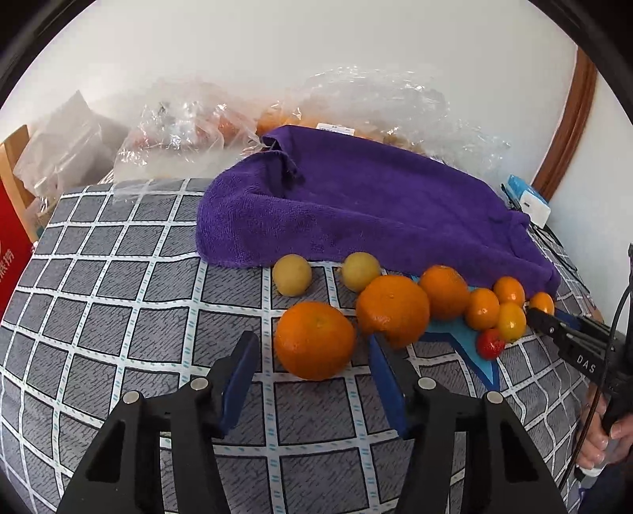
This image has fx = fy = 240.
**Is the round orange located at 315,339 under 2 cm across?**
No

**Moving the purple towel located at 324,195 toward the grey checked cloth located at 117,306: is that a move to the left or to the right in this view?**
left

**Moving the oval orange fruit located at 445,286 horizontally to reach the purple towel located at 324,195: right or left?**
left

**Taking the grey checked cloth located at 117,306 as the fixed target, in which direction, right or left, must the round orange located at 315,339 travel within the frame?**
left

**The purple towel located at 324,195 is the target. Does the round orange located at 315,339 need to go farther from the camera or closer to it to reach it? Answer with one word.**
farther

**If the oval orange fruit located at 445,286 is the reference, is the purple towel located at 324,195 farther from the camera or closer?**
farther

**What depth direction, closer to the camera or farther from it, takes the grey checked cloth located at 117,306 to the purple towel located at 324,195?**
farther

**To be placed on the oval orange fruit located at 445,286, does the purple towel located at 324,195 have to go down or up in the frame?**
down

